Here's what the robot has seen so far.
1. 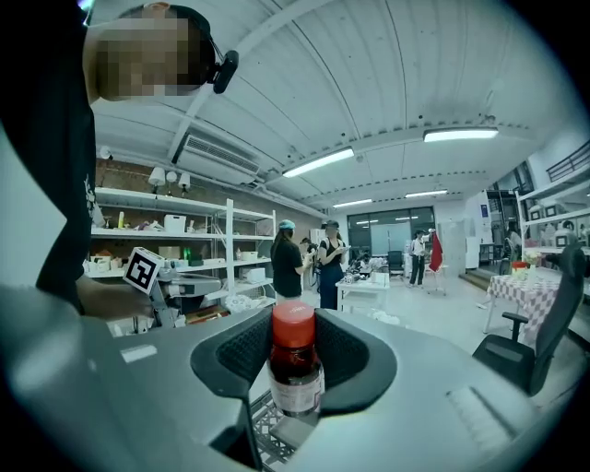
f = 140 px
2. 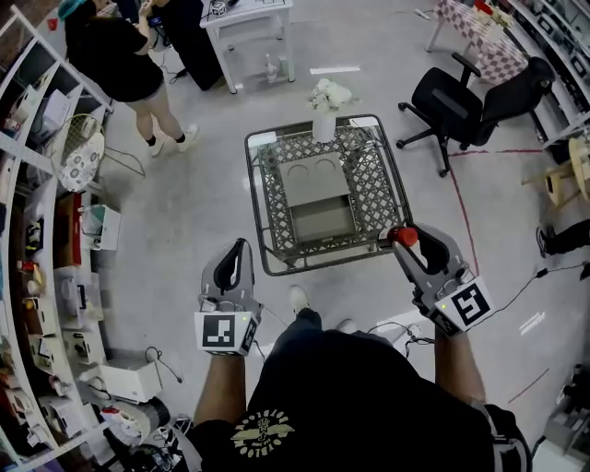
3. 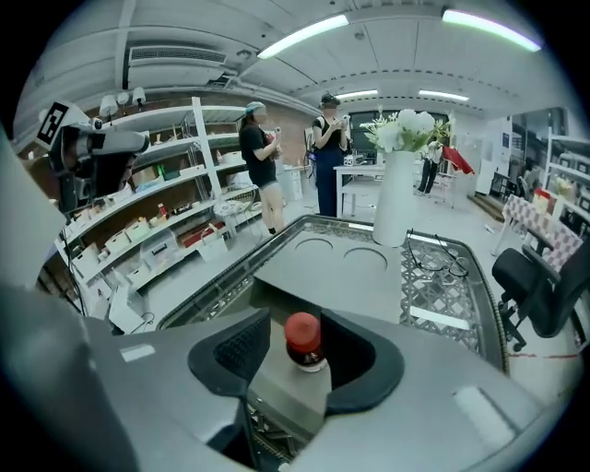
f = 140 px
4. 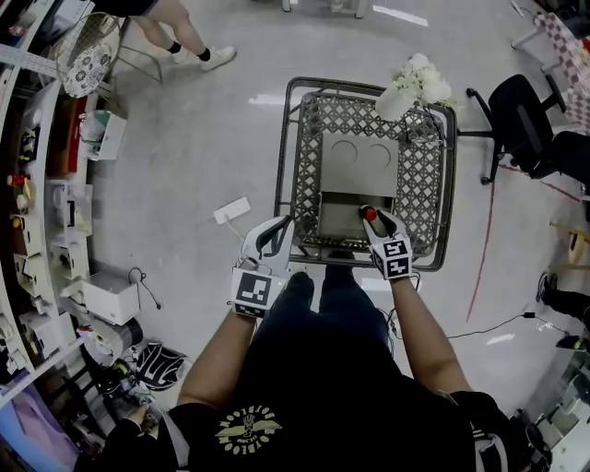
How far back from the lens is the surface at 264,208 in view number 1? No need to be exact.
11 feet
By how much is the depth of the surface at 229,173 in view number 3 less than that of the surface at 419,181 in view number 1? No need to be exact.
2 feet
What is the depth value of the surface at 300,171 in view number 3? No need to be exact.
11 feet
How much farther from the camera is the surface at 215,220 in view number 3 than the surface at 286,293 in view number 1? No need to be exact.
2 feet
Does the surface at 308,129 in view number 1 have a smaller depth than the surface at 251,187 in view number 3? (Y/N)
Y
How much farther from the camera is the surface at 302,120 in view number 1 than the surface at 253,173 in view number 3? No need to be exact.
1 foot
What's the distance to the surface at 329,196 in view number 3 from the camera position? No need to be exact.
5 feet
